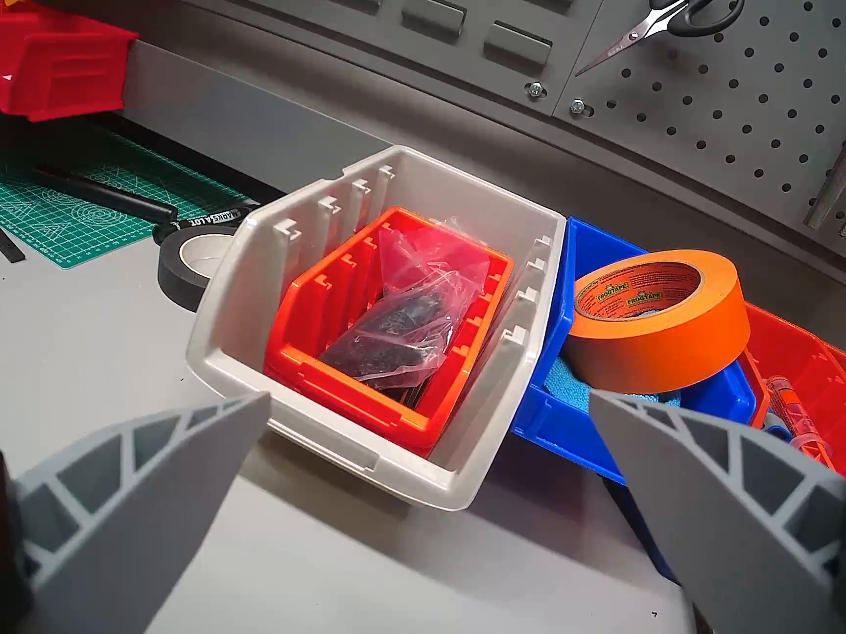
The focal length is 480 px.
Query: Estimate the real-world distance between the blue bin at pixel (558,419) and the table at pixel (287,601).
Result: Approximately 15.9 cm
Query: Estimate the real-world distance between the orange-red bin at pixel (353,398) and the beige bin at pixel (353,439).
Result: Approximately 4.0 cm
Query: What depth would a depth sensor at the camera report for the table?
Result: Approximately 21.2 cm
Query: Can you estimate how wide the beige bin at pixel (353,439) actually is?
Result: Approximately 14.9 cm
